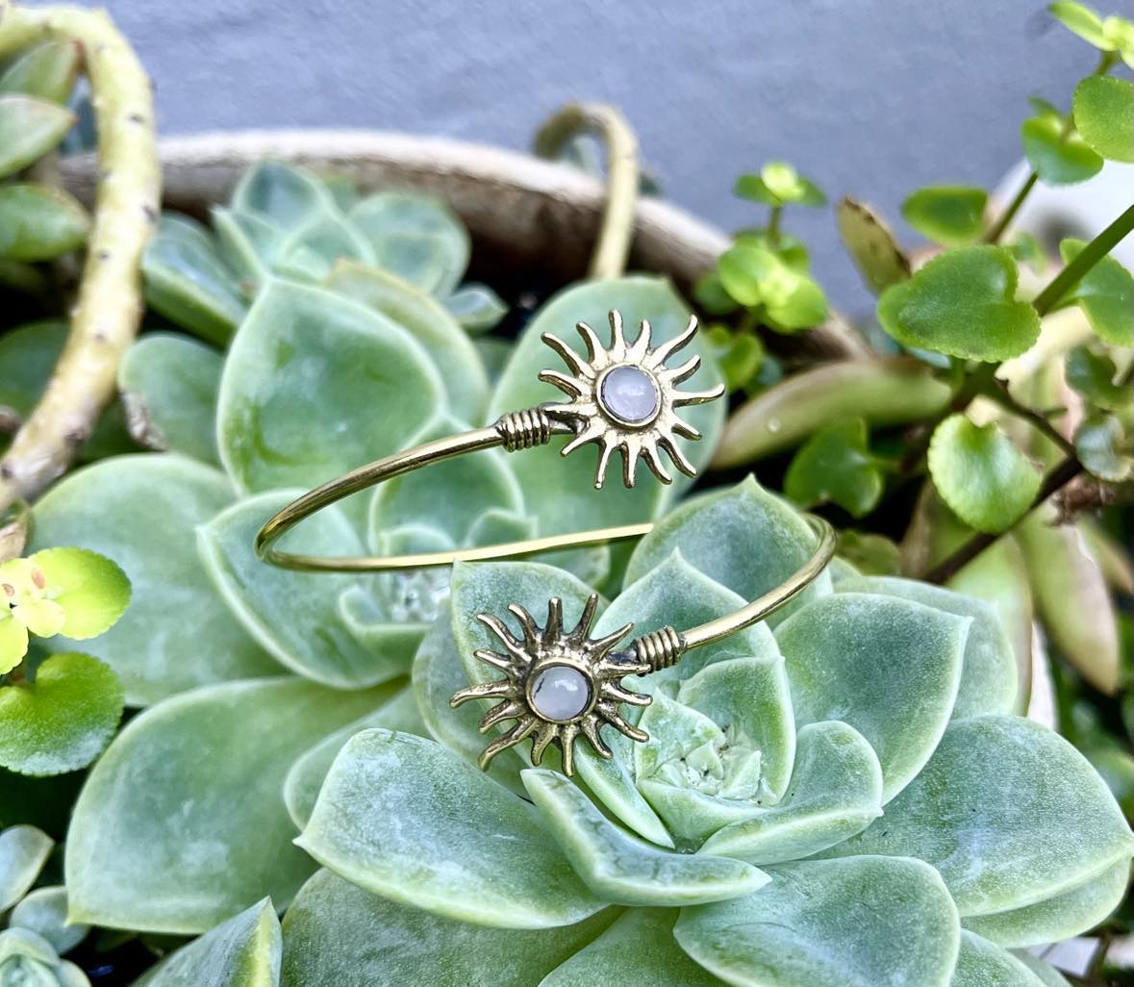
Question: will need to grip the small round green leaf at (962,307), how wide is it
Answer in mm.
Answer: 13 mm

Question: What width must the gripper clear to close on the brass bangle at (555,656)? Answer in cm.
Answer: 5.2 cm

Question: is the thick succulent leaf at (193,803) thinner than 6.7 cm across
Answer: yes

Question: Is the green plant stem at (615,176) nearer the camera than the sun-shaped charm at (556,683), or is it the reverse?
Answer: the sun-shaped charm

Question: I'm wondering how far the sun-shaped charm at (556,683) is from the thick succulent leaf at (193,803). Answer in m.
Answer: 0.050 m

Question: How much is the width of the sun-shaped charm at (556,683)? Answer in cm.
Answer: 2.2 cm

